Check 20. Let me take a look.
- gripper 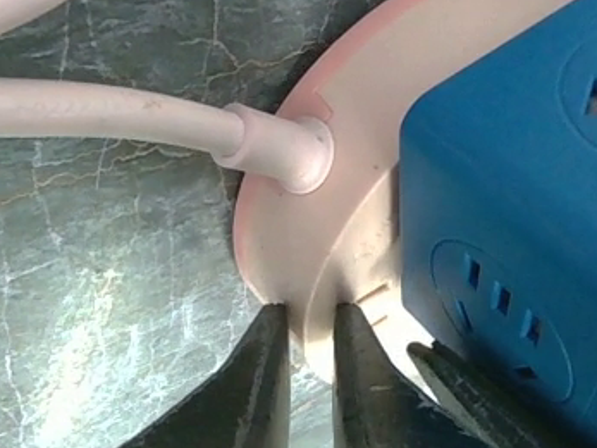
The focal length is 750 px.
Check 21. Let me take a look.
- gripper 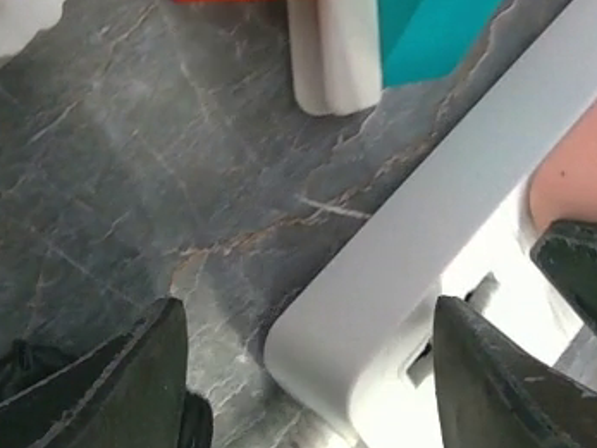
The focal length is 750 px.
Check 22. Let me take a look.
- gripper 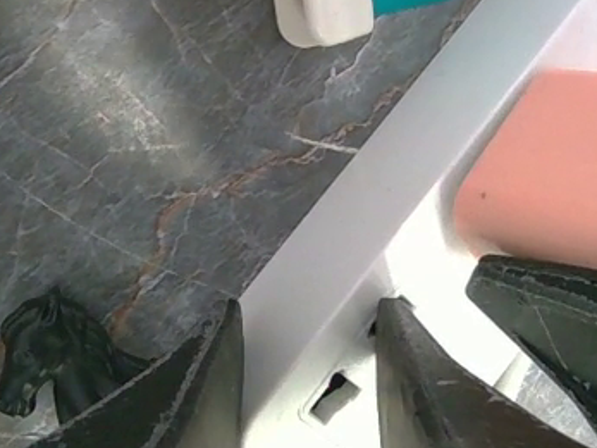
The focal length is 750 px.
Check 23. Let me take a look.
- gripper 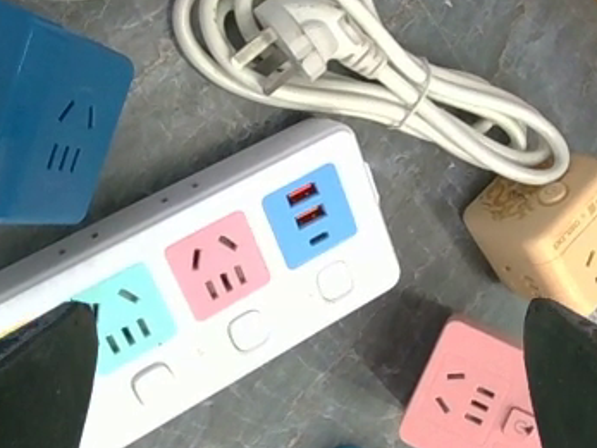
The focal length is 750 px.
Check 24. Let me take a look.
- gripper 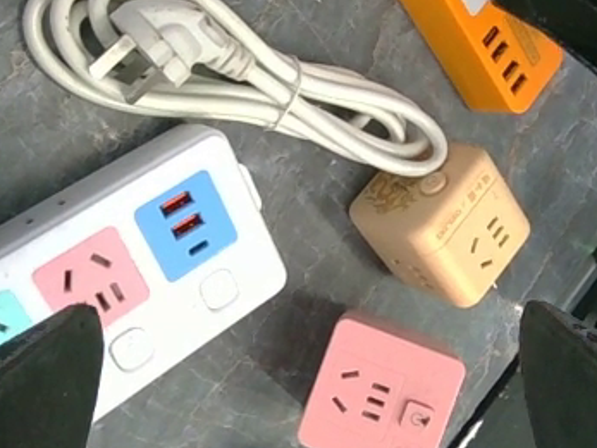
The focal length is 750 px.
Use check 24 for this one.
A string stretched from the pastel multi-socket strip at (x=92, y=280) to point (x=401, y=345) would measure 13.3 cm.
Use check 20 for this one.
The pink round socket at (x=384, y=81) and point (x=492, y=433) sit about 6.1 cm from each other.
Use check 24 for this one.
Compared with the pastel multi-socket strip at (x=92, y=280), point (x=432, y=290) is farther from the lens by 8.4 cm.
